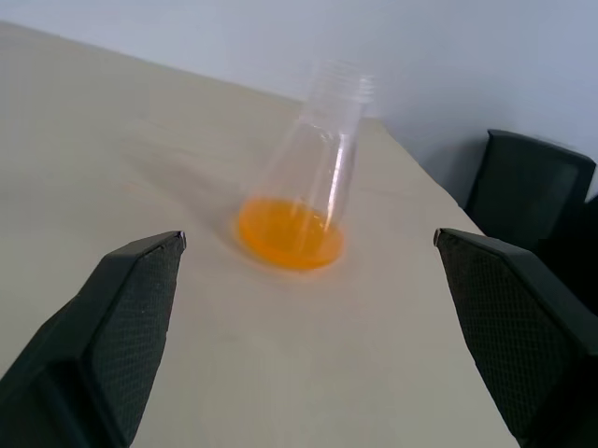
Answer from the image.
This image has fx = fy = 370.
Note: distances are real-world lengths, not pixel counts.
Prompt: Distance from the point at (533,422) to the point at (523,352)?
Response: 1.2 cm.

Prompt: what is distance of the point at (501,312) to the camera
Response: 7.3 cm.

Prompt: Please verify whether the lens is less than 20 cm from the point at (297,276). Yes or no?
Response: No.

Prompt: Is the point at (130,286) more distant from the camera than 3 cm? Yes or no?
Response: Yes.

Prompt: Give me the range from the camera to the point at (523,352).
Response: 6.6 cm.

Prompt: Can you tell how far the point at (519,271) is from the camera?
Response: 7.0 cm.

